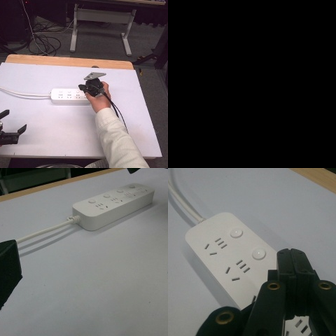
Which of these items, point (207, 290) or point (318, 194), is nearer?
point (207, 290)

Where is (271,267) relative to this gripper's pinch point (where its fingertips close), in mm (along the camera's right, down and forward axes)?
(-4, 7, 44)

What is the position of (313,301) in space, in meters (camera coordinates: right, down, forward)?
(0.029, 0.023, 0.068)

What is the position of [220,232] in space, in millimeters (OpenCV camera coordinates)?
(-36, -23, 188)

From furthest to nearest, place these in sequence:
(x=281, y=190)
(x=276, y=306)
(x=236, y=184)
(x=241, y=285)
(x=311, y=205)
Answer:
(x=236, y=184) → (x=281, y=190) → (x=311, y=205) → (x=241, y=285) → (x=276, y=306)

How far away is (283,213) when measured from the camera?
0.24 m

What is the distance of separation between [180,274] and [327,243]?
196 mm

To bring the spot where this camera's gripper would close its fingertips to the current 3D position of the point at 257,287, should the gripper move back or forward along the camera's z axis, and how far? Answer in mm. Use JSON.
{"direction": "forward", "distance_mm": 34}

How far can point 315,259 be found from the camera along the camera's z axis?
0.627 ft

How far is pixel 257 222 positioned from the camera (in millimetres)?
238

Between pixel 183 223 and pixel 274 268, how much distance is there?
0.17 metres

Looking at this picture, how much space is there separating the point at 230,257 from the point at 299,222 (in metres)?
0.13

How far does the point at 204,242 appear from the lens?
7.16 inches

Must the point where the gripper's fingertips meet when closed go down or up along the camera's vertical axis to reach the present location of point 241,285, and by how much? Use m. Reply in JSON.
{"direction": "down", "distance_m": 0.023}

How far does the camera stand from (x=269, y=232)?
0.23 m

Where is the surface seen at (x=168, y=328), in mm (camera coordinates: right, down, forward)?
(-83, 76, 164)

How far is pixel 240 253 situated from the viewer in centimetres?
16.8

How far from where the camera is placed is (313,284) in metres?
0.07

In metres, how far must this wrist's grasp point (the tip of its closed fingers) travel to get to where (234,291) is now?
0.06

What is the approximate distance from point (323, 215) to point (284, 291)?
8.28 inches

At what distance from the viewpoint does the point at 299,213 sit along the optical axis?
24.1 cm

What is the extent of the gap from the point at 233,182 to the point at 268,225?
13.7 cm

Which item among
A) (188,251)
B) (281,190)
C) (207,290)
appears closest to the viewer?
(207,290)

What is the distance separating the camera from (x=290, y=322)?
0.375 feet

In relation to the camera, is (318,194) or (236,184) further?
(236,184)

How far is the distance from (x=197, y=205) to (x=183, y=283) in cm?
14.2

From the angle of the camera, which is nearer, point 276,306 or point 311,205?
point 276,306
